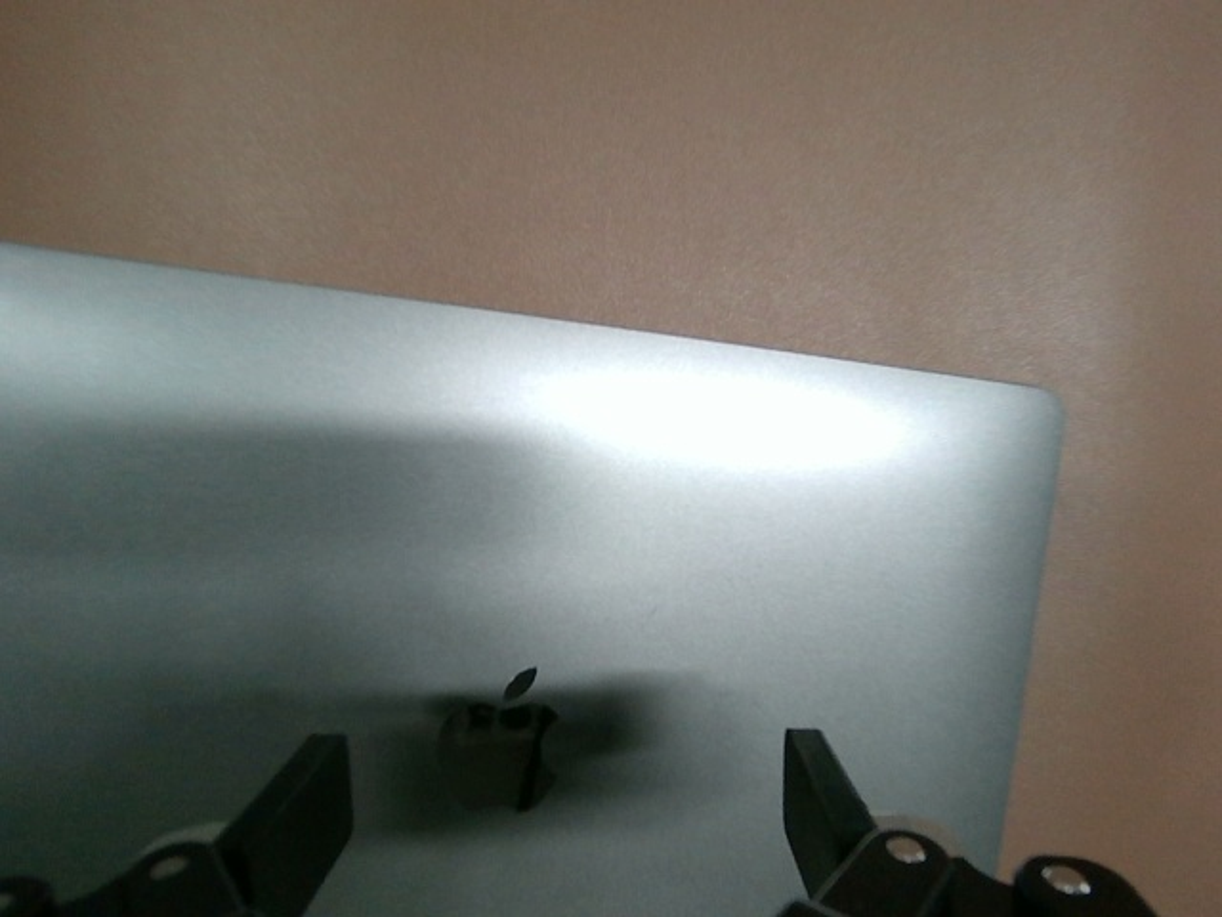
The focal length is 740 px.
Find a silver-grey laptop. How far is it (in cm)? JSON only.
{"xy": [298, 511], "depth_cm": 17.4}
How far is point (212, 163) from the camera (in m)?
0.169
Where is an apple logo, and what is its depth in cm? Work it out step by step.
Position in the image: (489, 746)
Opposite edges: (444, 781), (546, 729)
Size in pixels = sqrt((546 - 444)^2 + (781 - 729)^2) = 114 px
Physical size: about 2.8 cm
Distance from the camera = focal length * physical size / size in pixels = 740 * 2.8 / 114 = 18.2 cm
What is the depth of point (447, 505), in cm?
18.1
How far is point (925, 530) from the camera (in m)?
0.207
